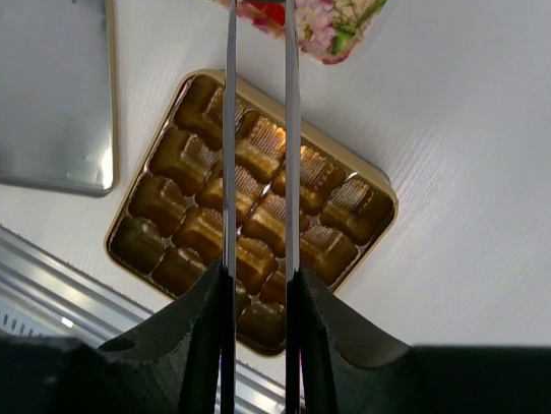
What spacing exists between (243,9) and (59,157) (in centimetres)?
22.1

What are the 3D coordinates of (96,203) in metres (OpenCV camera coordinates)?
(-0.175, -0.003, 0.384)

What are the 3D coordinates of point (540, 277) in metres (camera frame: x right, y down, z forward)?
(0.224, 0.059, 0.336)

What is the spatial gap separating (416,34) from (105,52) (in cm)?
24.9

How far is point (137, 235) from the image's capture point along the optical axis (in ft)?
1.13

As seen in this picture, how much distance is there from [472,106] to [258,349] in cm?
26.1

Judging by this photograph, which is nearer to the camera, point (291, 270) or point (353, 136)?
point (291, 270)

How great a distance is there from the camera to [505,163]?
31.2cm

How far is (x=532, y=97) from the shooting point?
29.5cm

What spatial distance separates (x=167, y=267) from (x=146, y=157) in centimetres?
9.9

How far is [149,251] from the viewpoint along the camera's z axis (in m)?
0.34

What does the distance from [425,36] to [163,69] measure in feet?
0.68

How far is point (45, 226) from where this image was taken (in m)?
0.40

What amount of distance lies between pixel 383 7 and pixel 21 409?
1.059 ft

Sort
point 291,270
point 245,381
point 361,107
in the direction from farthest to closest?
point 245,381, point 361,107, point 291,270

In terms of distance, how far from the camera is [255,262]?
0.33 m

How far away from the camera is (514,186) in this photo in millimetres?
317

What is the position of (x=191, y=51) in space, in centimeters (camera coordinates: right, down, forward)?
(-6.8, -12.6, 32.4)

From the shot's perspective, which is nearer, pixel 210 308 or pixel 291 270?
pixel 210 308

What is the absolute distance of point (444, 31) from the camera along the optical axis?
29.1 cm

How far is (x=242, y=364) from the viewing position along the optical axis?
0.42m

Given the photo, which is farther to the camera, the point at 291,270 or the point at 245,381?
the point at 245,381

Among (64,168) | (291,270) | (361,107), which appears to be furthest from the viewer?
(64,168)
